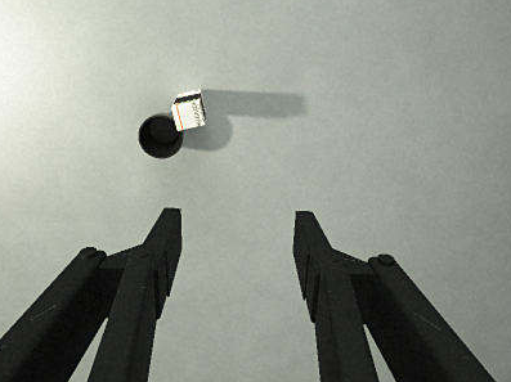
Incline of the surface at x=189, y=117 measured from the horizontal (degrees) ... 0
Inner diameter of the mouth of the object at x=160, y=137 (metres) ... 0.05
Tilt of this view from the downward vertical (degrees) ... 21
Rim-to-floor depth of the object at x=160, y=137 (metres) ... 0.05
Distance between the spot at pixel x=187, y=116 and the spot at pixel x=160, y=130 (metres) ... 0.12
